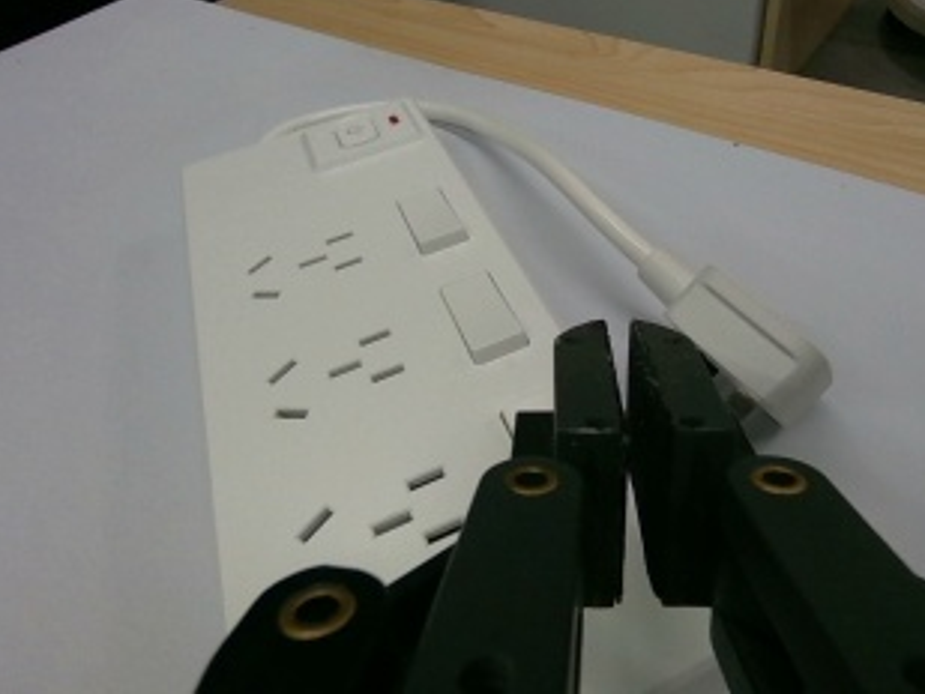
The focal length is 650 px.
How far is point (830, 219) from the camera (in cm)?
21.2
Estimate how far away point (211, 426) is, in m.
0.15
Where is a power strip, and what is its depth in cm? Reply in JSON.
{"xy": [375, 324], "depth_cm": 16.4}
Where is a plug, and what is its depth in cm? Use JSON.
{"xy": [776, 369], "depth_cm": 13.5}
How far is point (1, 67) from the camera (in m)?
0.36
